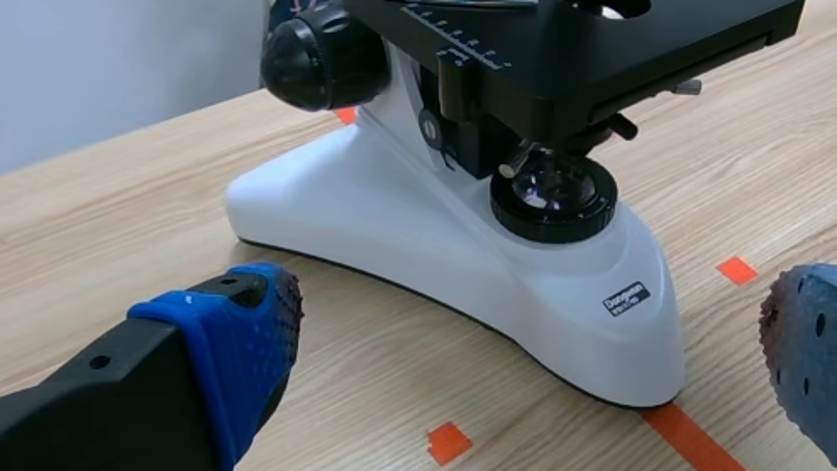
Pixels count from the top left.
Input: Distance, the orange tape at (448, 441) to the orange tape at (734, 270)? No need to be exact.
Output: 8 inches
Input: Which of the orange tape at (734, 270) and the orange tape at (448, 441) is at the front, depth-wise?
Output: the orange tape at (448, 441)
